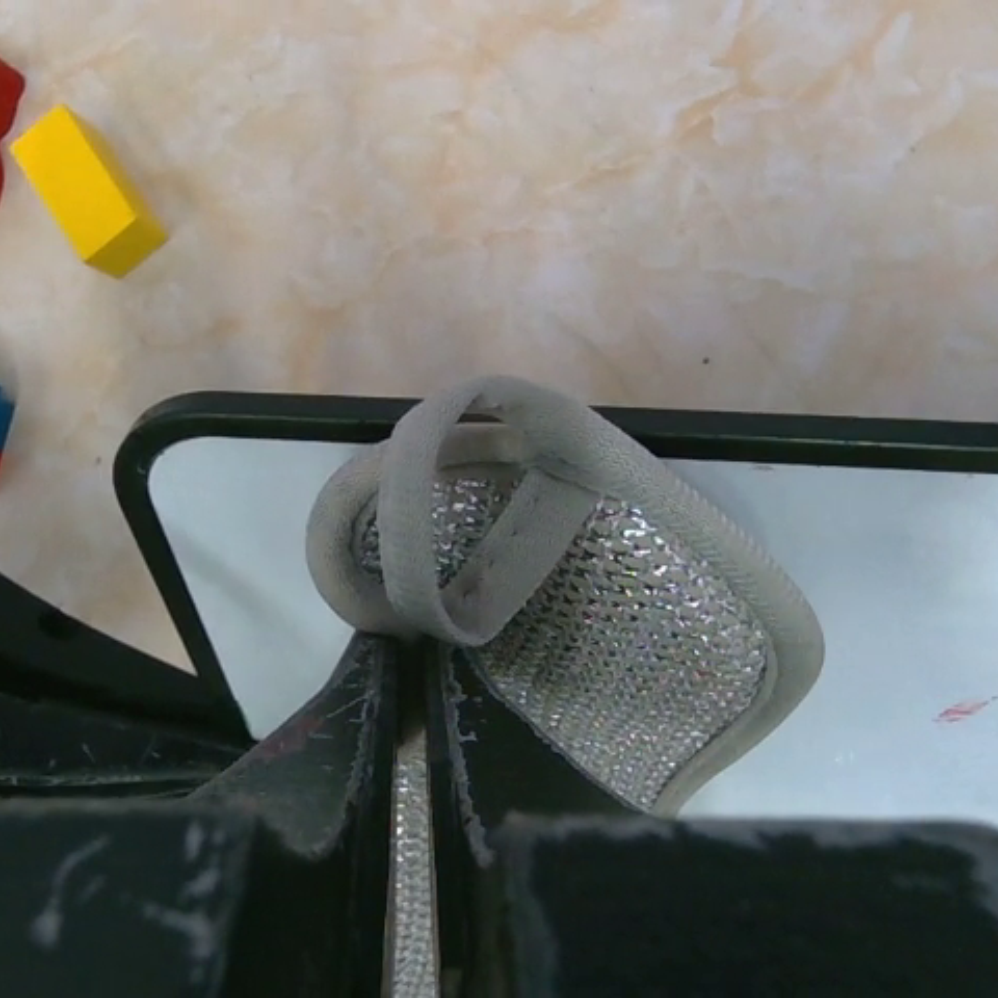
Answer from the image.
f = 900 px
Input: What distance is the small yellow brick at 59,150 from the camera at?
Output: Approx. 11.8 in.
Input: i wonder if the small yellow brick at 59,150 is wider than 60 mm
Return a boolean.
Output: False
